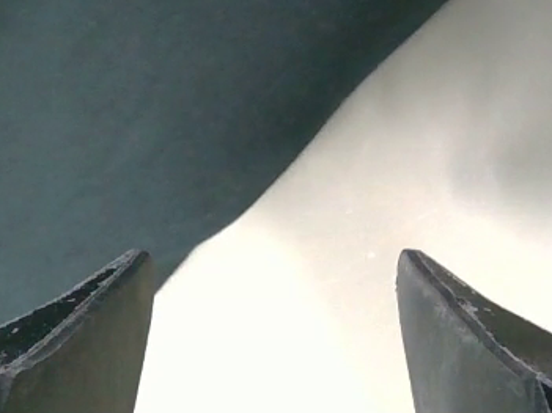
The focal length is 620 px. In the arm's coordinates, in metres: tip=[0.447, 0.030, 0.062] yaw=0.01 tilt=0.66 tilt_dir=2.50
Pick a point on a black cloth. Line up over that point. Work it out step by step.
Black cloth: at (80, 14)
Where the gripper would land: (352, 189)
Offset right in the image ≈ -0.099 m
Offset up in the image ≈ 0.039 m
Image right, in the arm's axes = (cos(yaw), sin(yaw)) = (cos(0.01), sin(0.01)) = (1.000, 0.010)
Image up, in the arm's axes = (-sin(yaw), cos(yaw)) = (-0.010, 1.000)
Move = offset right * image right + offset up * image up = -0.099 * (1.000, 0.010) + 0.039 * (-0.010, 1.000) = (-0.099, 0.038) m
New position = tip + move = (0.447, 0.030) + (-0.099, 0.038) = (0.348, 0.068) m
Distance to move = sqrt((-0.099)^2 + 0.038^2) = 0.106 m
Lined up before the move (within 0.02 m)? 0.106 >= 0.02, so no
